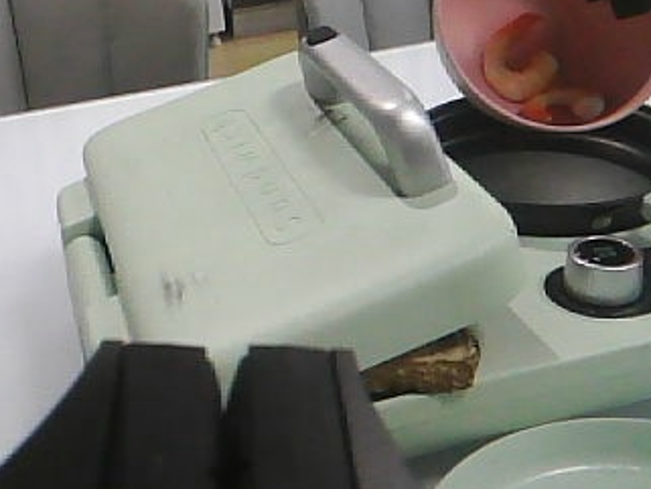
Operator: Which is farther away in this picture, the spot at (455, 177) or the spot at (467, 41)?
Robot: the spot at (467, 41)
Operator: What's the straight distance from the spot at (270, 410) over to the spot at (27, 53)? Roughly is fine.
Robot: around 51 inches
Operator: Am I right that the spot at (33, 35) is closer to the camera than the spot at (477, 11), or not?
Robot: no
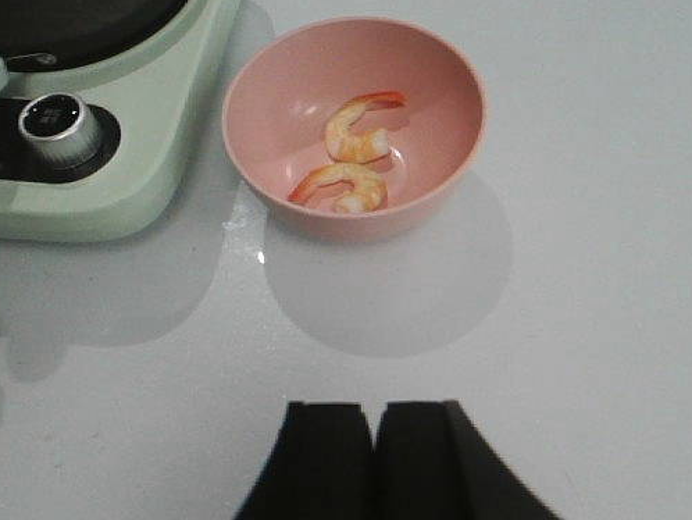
Operator: What's the straight distance from the spot at (603, 448) over to the spot at (282, 104)? Roughly is fine.
Robot: around 9 inches
Operator: Am I right that the spot at (72, 309) is closer to the camera than the spot at (47, 516), or not?
Robot: no
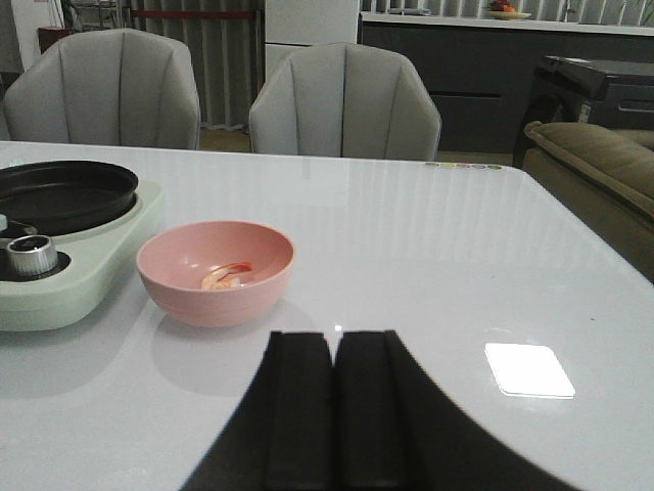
Operator: What's the straight distance from the spot at (616, 157) over to the spot at (327, 178)? Roughly is fine.
Robot: around 34 inches
Operator: Am I right that the spot at (179, 229) is closer to the camera than the spot at (539, 198), or not?
Robot: yes
